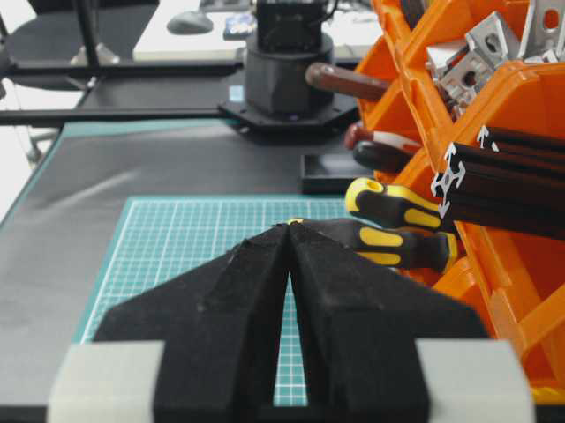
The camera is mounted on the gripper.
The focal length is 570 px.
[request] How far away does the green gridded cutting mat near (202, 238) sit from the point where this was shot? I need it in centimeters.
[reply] Its depth is about 58.1 centimeters.
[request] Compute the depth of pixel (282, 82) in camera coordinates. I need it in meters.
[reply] Its depth is about 0.719 meters.
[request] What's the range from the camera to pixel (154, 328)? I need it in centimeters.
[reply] Roughly 8.2 centimeters.
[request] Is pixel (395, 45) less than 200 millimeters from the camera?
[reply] nope
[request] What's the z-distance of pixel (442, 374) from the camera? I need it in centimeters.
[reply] Around 7.0 centimeters.
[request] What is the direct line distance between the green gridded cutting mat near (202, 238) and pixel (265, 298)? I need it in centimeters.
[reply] 48.2 centimeters
